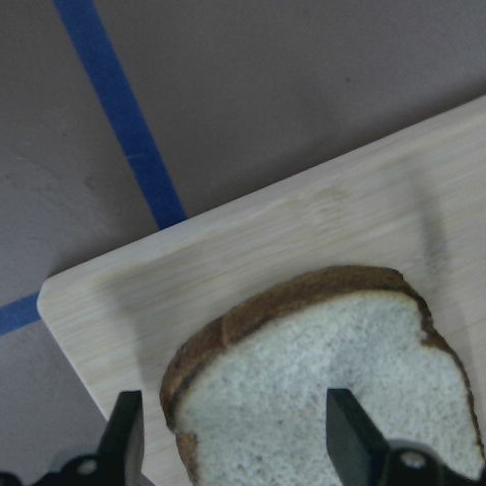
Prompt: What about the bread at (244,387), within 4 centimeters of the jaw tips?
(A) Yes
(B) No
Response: A

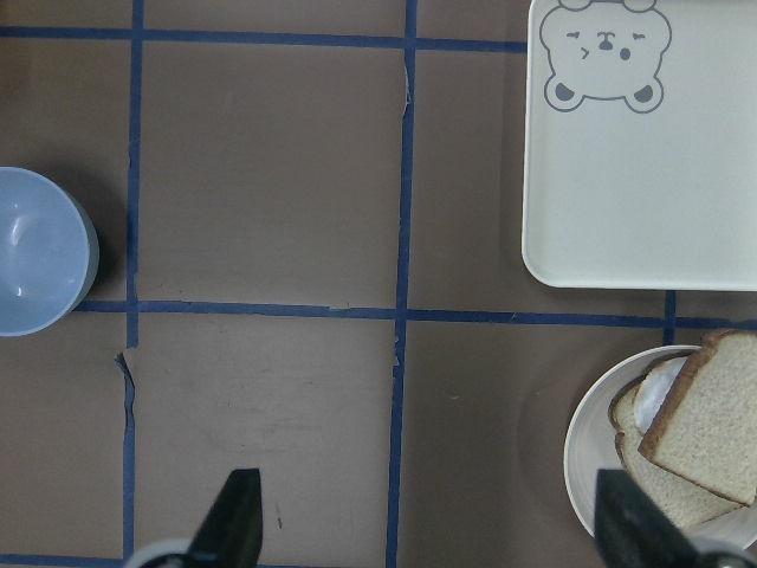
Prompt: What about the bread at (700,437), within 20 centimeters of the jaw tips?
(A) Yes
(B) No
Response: B

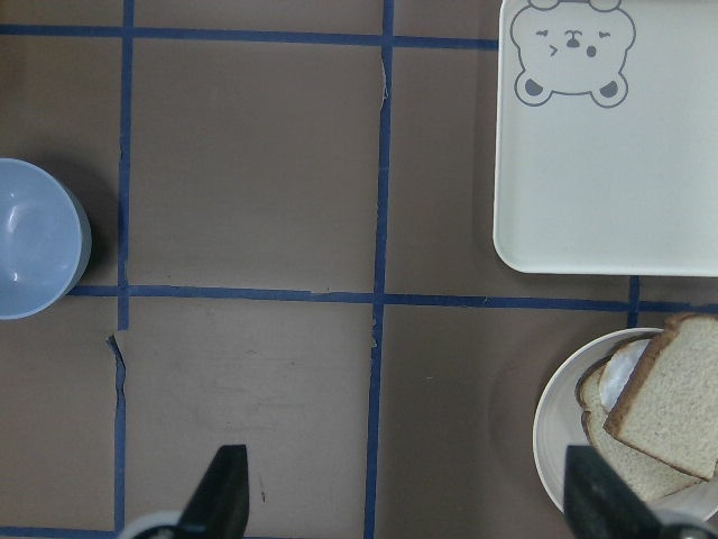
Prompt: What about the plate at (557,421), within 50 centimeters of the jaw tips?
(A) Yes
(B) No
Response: A

